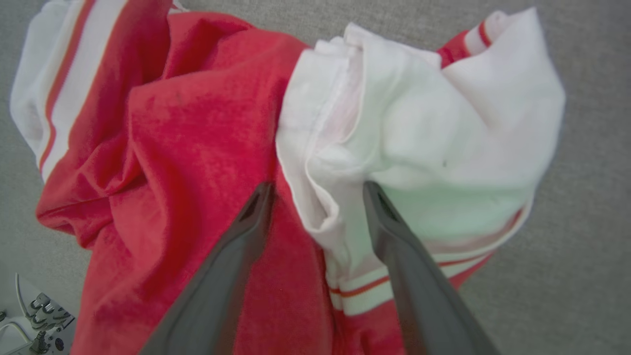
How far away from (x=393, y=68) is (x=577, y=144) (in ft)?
0.33

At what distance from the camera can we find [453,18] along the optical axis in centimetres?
11.3

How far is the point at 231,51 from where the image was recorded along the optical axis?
10.5 cm

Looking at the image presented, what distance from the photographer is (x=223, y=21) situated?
0.341 feet

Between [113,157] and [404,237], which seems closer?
[404,237]

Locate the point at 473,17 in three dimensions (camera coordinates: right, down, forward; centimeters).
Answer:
(7.7, -7.6, 11.1)

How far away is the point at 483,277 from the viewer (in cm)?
11.1

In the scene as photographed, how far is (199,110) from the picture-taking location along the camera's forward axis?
96mm

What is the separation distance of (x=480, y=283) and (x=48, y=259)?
11.07 inches

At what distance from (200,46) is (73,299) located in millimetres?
196

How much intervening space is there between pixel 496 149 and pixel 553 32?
0.257 ft

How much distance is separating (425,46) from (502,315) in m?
0.14

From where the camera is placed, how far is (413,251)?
0.07m

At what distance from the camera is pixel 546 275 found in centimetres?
10.6

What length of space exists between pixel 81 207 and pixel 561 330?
253mm

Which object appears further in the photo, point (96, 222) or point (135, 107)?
point (96, 222)

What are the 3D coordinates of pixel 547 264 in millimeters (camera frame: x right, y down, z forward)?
(109, 42, 106)

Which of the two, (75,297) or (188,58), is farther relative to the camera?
(75,297)

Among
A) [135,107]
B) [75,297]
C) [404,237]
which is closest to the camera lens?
[404,237]

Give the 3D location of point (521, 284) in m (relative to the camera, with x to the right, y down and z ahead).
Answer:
(0.098, 0.052, 0.108)

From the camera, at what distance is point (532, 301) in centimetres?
10.8

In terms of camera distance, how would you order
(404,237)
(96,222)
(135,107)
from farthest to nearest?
(96,222), (135,107), (404,237)

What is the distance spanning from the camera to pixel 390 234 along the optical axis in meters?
0.08
